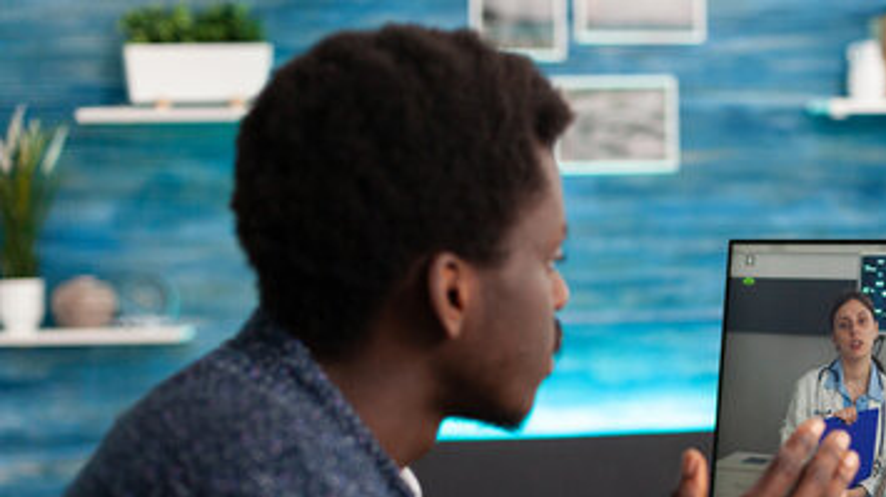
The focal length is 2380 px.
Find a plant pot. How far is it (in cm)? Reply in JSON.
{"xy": [195, 71], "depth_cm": 440.5}
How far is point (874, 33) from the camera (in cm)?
479.6
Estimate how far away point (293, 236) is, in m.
1.79
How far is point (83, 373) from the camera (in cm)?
456.2
